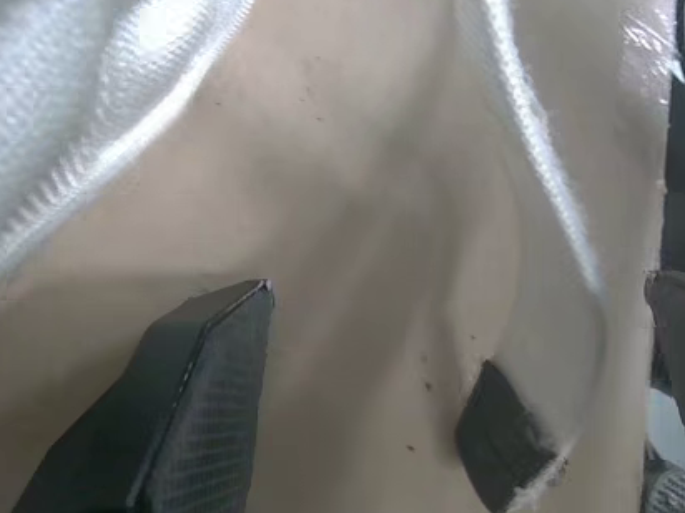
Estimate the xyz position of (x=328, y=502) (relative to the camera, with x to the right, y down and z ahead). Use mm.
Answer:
(-2, 37, 99)

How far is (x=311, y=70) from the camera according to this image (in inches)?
5.36

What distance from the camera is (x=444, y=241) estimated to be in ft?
0.450

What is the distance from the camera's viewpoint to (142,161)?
106 mm

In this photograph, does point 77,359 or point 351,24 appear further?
point 351,24

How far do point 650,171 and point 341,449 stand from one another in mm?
153

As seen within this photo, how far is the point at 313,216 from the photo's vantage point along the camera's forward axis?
121mm

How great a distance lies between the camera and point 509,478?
0.358 feet

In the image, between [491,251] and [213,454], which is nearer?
[213,454]

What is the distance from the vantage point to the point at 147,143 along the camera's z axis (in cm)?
10.8

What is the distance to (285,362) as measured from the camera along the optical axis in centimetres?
10.5

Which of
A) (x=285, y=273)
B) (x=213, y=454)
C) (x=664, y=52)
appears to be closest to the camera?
(x=213, y=454)

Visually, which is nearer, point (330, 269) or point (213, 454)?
point (213, 454)

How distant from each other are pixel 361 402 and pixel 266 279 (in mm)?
26

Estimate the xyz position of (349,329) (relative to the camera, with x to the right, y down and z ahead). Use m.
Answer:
(0.002, 0.013, 0.115)

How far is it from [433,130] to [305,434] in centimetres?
7.9

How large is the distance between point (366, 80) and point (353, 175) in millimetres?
26

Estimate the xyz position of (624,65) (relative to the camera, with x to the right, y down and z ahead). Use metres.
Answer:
(0.099, -0.068, 0.222)

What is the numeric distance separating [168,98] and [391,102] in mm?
51

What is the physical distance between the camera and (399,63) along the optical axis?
0.502 feet

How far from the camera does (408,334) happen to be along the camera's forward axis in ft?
0.399

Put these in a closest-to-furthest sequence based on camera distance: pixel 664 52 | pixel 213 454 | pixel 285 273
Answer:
pixel 213 454 < pixel 285 273 < pixel 664 52
